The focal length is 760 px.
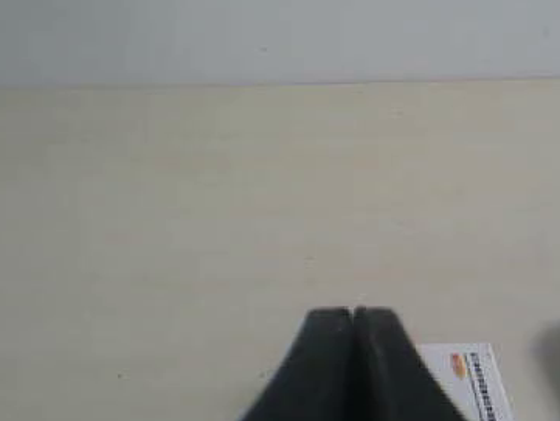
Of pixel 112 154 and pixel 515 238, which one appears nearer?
pixel 515 238

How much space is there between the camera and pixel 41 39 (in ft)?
2.330

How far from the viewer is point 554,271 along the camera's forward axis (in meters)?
0.466

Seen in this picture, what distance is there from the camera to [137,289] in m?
0.477

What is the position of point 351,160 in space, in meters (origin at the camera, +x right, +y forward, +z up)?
(0.056, 0.595, 0.039)

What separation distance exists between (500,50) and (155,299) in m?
0.417

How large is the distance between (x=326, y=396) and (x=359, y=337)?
1.6 cm

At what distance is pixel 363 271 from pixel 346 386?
385 mm

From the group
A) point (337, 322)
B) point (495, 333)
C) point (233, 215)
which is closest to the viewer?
point (337, 322)

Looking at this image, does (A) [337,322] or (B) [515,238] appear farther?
(B) [515,238]

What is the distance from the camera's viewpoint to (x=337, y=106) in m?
0.680

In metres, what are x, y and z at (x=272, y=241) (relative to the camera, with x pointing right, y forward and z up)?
(-0.005, 0.510, -0.020)

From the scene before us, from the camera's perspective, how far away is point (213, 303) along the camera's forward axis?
0.461 meters

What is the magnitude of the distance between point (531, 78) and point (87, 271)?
1.484 ft

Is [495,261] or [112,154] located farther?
[112,154]

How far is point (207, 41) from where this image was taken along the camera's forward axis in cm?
70.5

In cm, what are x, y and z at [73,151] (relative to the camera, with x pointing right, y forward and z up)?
(-16.4, 63.0, 4.8)

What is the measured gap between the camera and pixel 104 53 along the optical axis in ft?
2.350

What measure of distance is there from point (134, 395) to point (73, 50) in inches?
16.08

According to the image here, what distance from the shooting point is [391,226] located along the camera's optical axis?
517 mm

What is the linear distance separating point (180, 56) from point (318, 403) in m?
0.655

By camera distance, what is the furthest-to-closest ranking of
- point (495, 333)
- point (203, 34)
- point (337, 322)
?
point (203, 34), point (495, 333), point (337, 322)

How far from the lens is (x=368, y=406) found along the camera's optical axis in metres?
0.091
